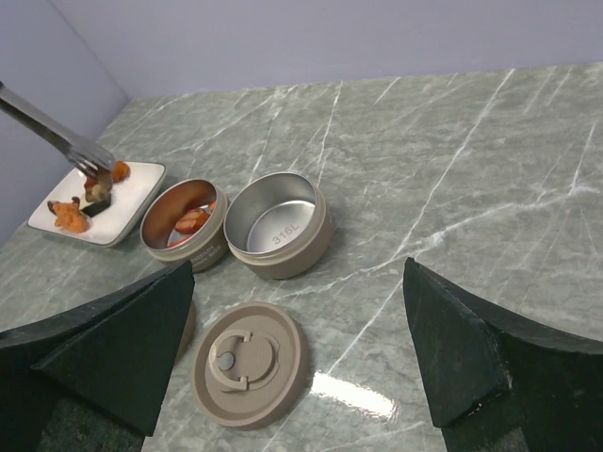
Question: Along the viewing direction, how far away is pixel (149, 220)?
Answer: The estimated depth of pixel (149, 220) from the camera is 46.7 centimetres.

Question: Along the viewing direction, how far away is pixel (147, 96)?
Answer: The estimated depth of pixel (147, 96) from the camera is 82.9 centimetres.

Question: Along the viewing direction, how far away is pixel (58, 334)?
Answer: The estimated depth of pixel (58, 334) from the camera is 7.5 centimetres.

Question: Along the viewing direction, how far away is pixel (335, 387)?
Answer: The estimated depth of pixel (335, 387) from the camera is 32.0 centimetres.

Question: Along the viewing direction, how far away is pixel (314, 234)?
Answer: The estimated depth of pixel (314, 234) from the camera is 37.0 centimetres.

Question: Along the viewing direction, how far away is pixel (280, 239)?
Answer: The estimated depth of pixel (280, 239) from the camera is 43.0 centimetres.

